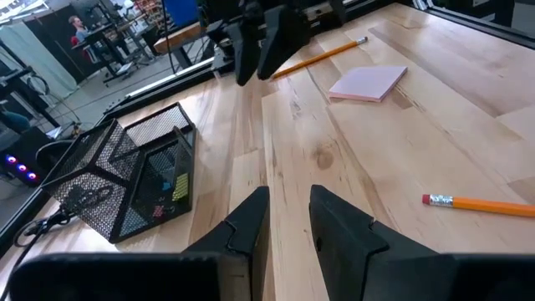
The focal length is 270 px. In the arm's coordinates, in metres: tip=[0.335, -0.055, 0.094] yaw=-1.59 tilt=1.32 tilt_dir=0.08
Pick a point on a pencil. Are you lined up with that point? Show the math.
Pencil: pixel (437, 200)
Going straight down, the gripper lands: below the picture
Error right in the picture: about 0.084 m
Error up in the picture: about 0.068 m
Picture right, in the arm's axes = (cos(yaw), sin(yaw)) = (cos(-1.59), sin(-1.59)) = (-0.019, -1.000)
Picture up, in the arm's axes = (-sin(yaw), cos(yaw)) = (1.000, -0.019)
Move = error right * picture right + error up * picture up = 0.084 * (-0.019, -1.000) + 0.068 * (1.000, -0.019) = (0.066, -0.085) m
Target = tip + move = (0.335, -0.055) + (0.066, -0.085) = (0.401, -0.140) m
Distance to move = sqrt(0.066^2 + (-0.085)^2) = 0.108 m
Lined up (within 0.02 m)? 0.108 >= 0.02, so no
